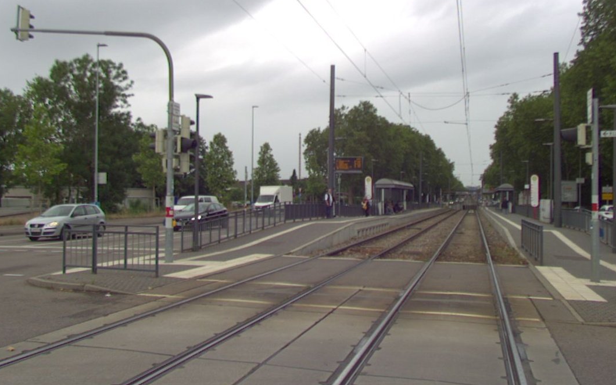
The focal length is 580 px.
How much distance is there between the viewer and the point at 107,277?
1091 centimetres

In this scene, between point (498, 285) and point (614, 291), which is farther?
point (498, 285)

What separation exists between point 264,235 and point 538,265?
10274 millimetres

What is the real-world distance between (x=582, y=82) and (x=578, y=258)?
39.5m

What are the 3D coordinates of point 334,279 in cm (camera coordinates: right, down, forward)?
(52, 167, 1147)

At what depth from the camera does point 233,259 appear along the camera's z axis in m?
15.0

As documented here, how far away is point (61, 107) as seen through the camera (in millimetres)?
57380

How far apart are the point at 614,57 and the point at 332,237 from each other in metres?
34.9

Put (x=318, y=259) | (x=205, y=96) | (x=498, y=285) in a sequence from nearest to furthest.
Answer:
(x=498, y=285) → (x=318, y=259) → (x=205, y=96)

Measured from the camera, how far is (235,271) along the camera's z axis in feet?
41.2

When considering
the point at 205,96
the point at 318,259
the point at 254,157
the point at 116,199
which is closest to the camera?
the point at 318,259

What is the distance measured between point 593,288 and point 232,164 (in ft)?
175

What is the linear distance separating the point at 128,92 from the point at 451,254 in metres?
50.8

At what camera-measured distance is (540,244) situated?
15209 millimetres

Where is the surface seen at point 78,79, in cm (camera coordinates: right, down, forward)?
(-2501, -1188, 6214)

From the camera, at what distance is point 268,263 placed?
14.3 meters

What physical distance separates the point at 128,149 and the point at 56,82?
33.6 feet

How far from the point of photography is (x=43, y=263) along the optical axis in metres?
15.0

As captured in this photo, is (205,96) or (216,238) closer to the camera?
(205,96)

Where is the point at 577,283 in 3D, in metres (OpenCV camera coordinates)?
(5.18, 1.69, 11.31)

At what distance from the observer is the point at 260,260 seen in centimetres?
1471

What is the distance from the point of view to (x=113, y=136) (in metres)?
62.7

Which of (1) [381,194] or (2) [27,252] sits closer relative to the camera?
(2) [27,252]
